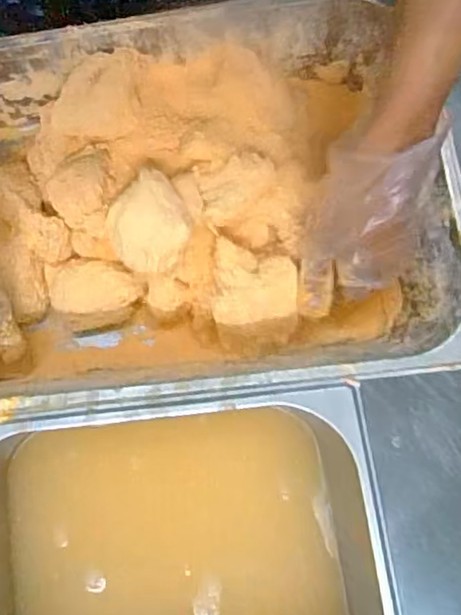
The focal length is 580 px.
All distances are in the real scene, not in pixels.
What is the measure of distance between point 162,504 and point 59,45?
425 millimetres

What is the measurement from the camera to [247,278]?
1.698 ft

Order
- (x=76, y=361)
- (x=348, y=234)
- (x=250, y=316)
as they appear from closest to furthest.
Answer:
(x=348, y=234) < (x=250, y=316) < (x=76, y=361)

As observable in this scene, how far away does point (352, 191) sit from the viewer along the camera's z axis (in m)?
0.469

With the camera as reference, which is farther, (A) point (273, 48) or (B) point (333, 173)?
(A) point (273, 48)

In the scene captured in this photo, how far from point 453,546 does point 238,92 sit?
44.7 cm

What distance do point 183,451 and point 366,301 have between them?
0.740 ft

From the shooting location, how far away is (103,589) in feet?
1.753

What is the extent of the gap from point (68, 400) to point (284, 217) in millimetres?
253

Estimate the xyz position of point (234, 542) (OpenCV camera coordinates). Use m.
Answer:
(0.000, 0.199, 0.546)

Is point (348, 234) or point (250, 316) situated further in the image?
point (250, 316)

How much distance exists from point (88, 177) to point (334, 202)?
216 millimetres

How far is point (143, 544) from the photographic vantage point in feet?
1.790

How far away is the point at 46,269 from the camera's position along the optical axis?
0.594m

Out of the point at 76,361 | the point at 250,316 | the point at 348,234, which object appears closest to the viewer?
the point at 348,234

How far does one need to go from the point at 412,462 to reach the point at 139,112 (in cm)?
41.8

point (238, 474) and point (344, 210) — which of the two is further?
point (238, 474)

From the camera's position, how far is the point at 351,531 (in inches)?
21.20

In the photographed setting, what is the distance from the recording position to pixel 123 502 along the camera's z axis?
55.1 centimetres

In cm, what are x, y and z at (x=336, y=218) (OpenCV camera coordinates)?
(8.2, -7.4, 48.4)

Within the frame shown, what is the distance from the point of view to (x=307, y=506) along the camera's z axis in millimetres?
547

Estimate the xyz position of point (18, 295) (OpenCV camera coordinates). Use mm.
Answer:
(-210, -12, 559)

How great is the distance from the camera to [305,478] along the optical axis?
0.549m
